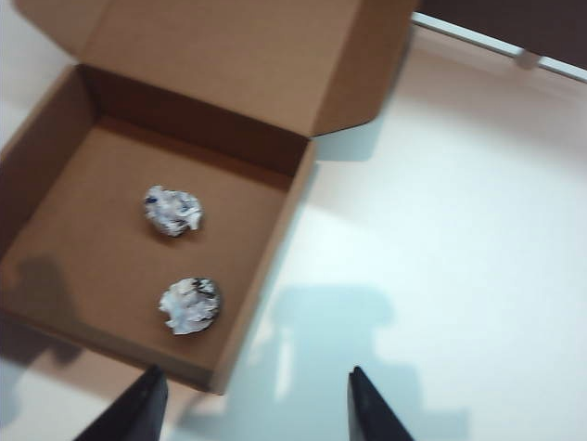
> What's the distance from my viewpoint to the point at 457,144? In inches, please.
15.2 inches.
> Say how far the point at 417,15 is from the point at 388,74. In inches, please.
8.6 inches.
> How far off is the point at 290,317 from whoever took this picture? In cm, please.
32.0 centimeters.
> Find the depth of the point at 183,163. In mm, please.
366 millimeters.
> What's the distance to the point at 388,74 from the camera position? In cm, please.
28.2 centimeters.
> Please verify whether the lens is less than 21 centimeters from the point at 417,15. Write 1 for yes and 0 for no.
0
